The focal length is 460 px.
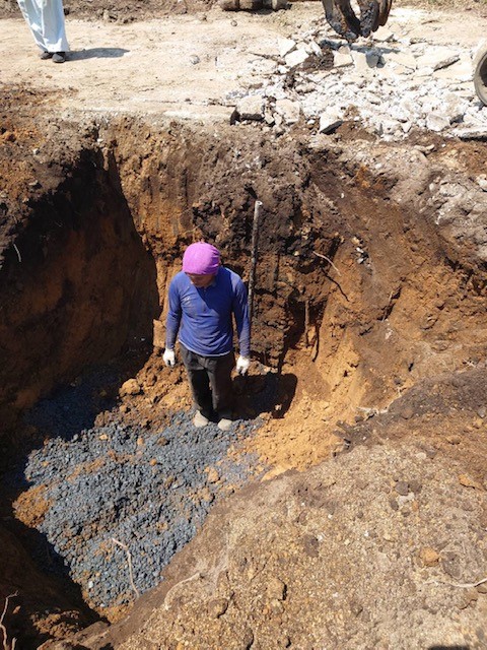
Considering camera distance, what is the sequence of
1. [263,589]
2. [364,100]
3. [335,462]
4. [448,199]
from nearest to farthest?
[263,589], [335,462], [448,199], [364,100]

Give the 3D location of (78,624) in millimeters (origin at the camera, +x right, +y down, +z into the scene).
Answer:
(-1141, 2068, 3195)

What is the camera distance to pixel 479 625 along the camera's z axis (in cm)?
255

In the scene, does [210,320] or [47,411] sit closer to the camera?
[210,320]

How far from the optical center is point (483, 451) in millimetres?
3377

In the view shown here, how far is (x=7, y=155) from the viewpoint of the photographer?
183 inches

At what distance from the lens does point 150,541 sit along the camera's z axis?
4008 mm

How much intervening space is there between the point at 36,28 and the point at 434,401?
7.10m

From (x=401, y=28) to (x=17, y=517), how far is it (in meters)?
7.95

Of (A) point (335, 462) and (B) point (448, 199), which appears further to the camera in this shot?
(B) point (448, 199)

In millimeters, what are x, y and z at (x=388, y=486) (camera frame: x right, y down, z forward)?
(1032, 1155, 3295)

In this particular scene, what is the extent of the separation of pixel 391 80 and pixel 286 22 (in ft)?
9.40

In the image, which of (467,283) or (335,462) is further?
(467,283)

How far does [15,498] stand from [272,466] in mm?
2425

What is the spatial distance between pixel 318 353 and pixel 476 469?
2.37 metres

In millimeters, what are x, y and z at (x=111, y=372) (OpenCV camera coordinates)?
(-1545, 550, 5387)

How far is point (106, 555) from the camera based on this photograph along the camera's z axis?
13.0 ft

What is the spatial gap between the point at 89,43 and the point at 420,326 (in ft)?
21.9

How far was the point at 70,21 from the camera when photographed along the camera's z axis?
319 inches

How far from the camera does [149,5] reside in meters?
8.47

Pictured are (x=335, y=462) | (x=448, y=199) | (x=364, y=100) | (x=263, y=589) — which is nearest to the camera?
(x=263, y=589)

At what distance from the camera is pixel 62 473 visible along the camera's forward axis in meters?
4.50

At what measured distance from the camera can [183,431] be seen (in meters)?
5.01
